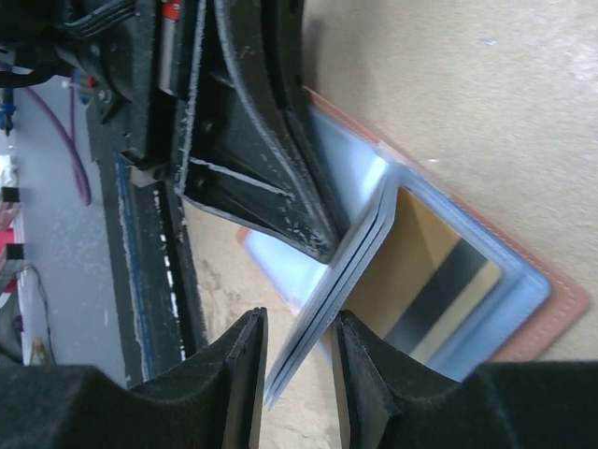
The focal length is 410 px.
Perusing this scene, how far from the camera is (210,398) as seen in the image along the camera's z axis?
75 mm

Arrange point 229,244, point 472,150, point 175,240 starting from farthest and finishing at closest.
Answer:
point 175,240
point 229,244
point 472,150

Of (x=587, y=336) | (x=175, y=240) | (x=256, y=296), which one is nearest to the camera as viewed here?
(x=587, y=336)

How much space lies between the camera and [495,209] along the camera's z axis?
0.487 feet

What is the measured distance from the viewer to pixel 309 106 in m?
0.203

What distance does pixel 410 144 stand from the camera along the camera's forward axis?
0.572 feet

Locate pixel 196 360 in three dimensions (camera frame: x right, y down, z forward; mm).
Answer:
(-23, 31, 92)

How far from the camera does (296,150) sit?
0.583 ft

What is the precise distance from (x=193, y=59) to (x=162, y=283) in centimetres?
22.4

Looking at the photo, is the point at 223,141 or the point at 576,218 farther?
the point at 223,141

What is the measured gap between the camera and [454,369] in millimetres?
157

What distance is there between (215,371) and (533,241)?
11.6 centimetres

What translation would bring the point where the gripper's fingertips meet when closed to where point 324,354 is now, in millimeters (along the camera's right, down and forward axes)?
(14, 30, 64)

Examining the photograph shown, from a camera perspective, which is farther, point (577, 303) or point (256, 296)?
point (256, 296)

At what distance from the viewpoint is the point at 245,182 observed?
192 millimetres

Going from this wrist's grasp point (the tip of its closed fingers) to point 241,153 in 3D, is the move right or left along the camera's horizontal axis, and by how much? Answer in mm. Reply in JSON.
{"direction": "left", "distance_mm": 26}

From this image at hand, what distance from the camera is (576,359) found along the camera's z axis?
0.129 meters

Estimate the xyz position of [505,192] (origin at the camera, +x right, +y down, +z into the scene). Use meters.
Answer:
(0.075, -0.012, 0.146)

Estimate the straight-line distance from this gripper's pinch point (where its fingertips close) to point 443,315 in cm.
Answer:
6.1

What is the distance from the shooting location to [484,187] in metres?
0.152

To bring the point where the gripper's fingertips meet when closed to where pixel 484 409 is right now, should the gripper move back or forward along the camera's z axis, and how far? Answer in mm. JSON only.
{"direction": "back", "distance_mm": 108}

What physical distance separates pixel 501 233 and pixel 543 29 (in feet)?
0.235

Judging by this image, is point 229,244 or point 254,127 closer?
point 254,127

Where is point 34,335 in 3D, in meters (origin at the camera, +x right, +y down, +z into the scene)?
(-0.425, 0.178, 0.647)

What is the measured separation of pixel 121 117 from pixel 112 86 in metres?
0.217

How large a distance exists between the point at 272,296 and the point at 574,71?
0.179 meters

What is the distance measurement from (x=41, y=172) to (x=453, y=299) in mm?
672
